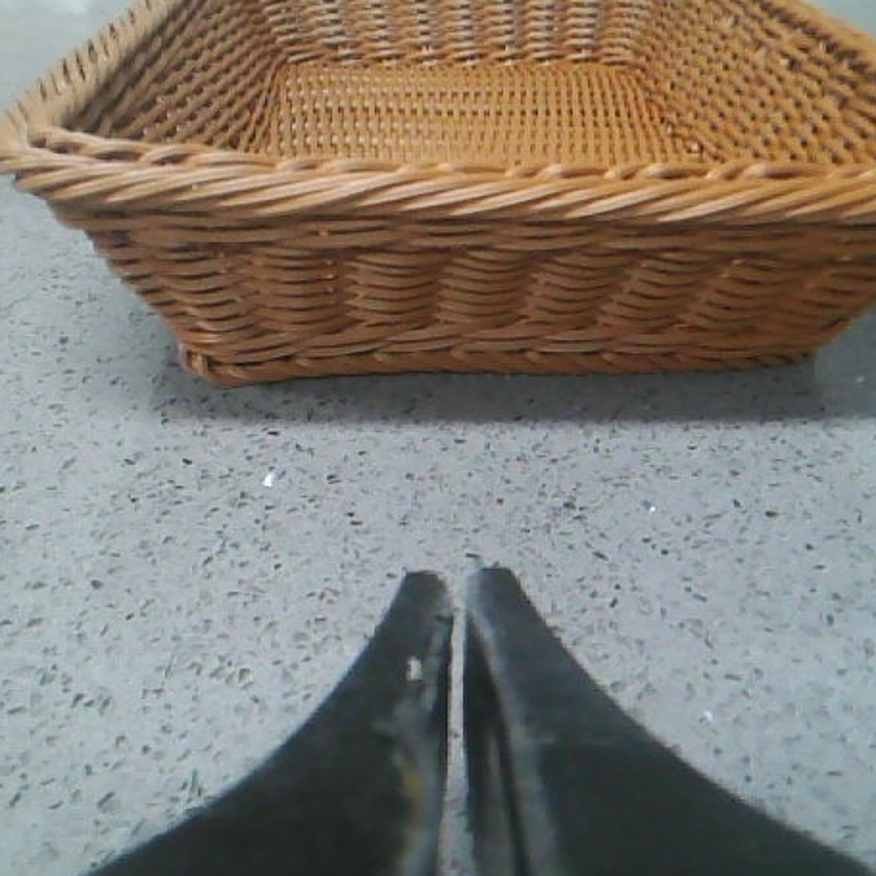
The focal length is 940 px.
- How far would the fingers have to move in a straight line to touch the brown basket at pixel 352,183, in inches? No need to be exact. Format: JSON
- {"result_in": 4}
